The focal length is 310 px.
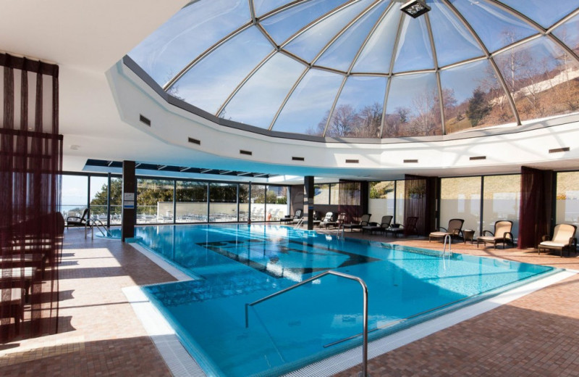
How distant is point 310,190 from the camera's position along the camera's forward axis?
17281 millimetres

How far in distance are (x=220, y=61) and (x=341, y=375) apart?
841 cm

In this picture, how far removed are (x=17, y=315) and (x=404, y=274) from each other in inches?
311

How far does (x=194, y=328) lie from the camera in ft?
15.6

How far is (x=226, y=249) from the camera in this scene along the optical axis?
1153 centimetres

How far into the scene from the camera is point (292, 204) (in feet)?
80.6

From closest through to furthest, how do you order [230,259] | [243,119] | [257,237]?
[230,259] → [243,119] → [257,237]

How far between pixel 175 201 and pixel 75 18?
18.1 meters

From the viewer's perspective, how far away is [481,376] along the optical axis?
320 centimetres

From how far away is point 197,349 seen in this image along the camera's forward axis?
3932mm

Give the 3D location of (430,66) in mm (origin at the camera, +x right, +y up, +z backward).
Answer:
(4981, 4315, -11023)

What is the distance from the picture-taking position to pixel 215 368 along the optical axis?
3520mm

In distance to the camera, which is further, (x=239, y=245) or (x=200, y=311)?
(x=239, y=245)

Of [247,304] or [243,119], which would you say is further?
[243,119]

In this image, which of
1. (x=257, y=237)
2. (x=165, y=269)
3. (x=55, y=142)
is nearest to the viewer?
(x=55, y=142)

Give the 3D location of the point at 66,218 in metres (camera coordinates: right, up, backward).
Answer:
(-11.68, -1.58, -16.34)

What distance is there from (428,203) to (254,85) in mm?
10528

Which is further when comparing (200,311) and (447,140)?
(447,140)

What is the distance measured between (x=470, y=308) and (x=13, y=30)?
7260 millimetres

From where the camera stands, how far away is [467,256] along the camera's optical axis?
34.9ft

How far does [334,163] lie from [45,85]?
10859 millimetres

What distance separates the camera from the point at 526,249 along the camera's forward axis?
11.7 meters

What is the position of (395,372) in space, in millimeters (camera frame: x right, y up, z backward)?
(1105, -1913, -3248)
